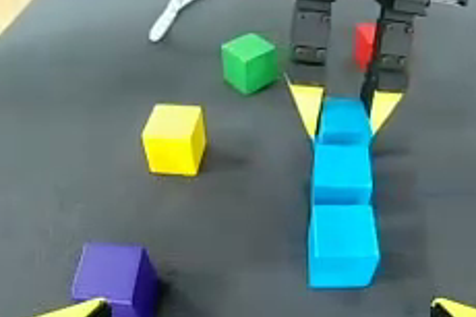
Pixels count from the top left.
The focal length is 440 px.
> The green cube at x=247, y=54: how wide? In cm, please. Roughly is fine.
4
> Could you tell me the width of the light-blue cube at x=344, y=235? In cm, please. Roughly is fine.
3
